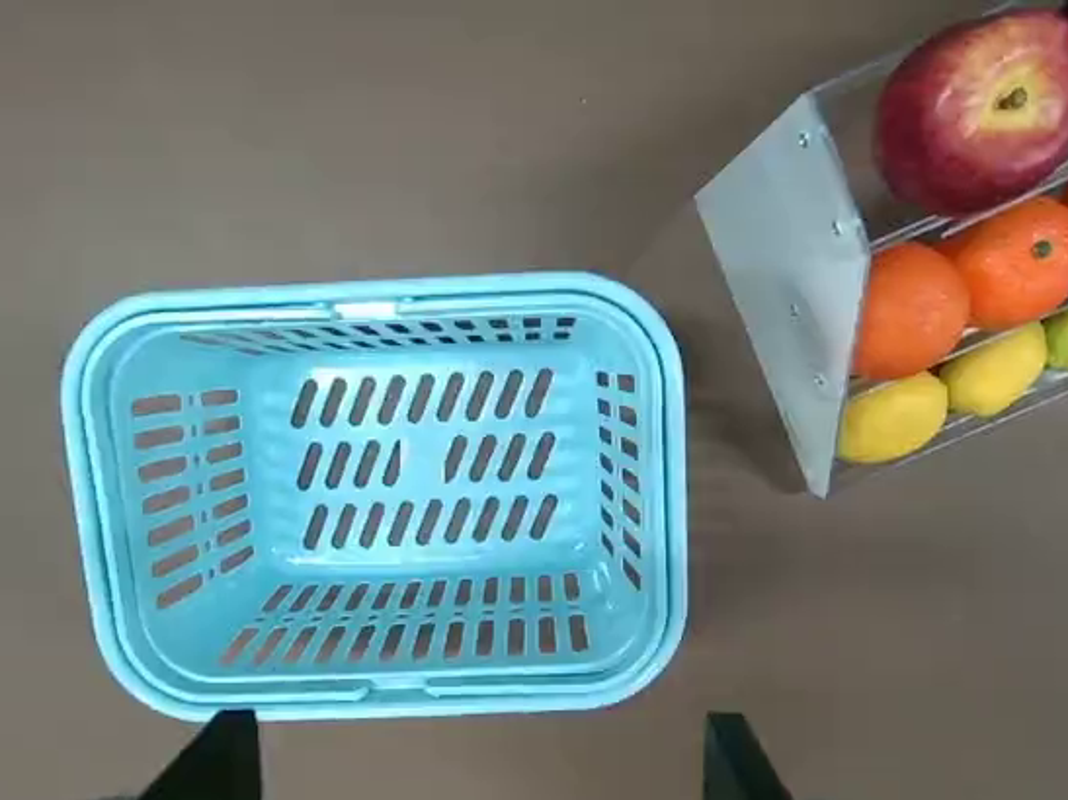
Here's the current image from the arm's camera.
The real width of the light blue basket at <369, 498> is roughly 229 millimeters.
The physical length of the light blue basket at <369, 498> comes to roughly 320 millimeters.
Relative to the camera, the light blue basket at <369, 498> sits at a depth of 578 millimeters.
